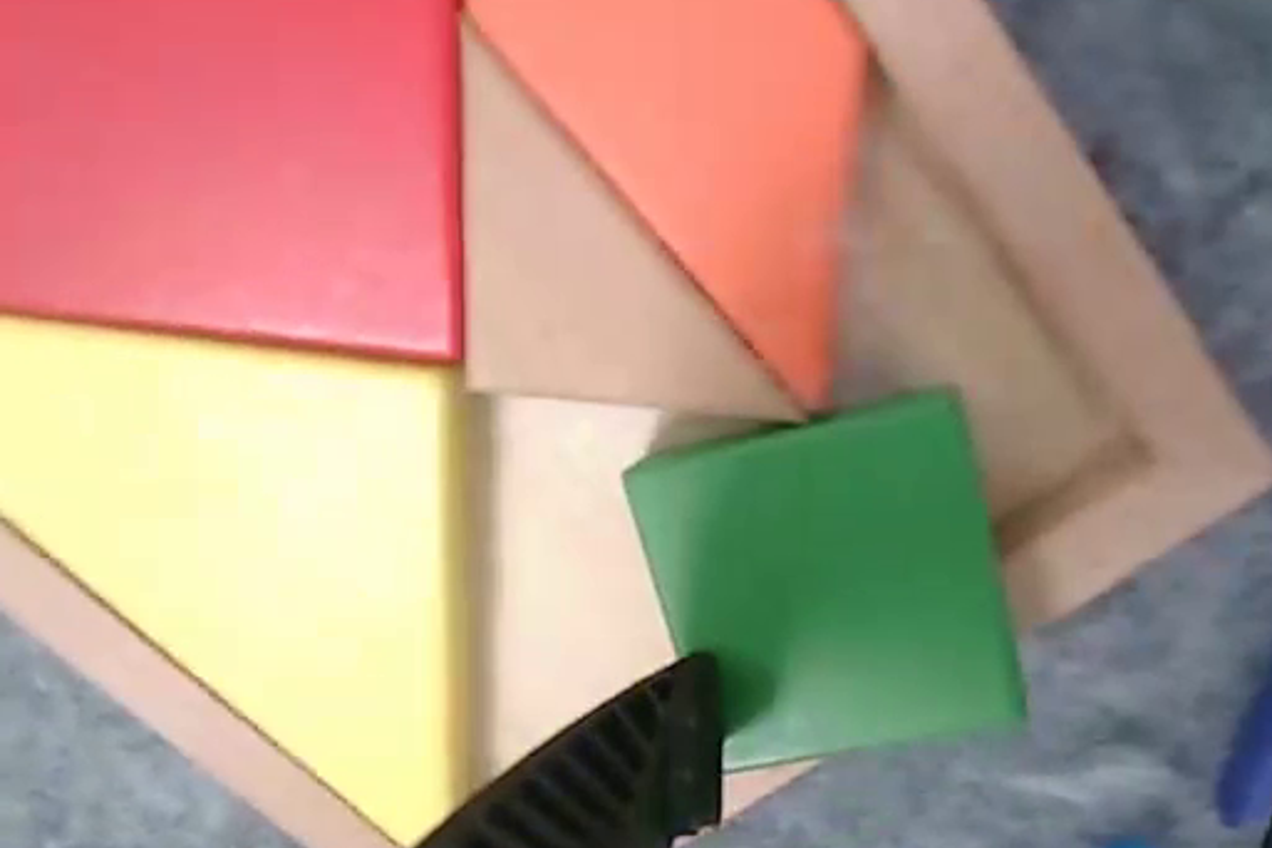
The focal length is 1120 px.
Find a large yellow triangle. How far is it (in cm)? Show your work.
Position in the image: (249, 544)
Edges: (74, 577), (465, 583)
Size in the image = sqrt((465 - 74)**2 + (583 - 577)**2) = 391 px
Physical size ~ 4.4 cm
Depth = focal length * physical size / size in the image = 1120 * 4.4 / 391 = 12.6 cm
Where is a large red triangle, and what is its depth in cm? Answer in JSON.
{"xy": [224, 122], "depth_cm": 10.3}
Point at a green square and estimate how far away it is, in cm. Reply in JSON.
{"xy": [831, 569], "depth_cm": 11.8}
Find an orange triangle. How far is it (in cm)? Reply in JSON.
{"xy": [683, 122], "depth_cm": 10.1}
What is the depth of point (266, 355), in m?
0.115
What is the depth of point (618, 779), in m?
0.104
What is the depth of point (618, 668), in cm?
13.8
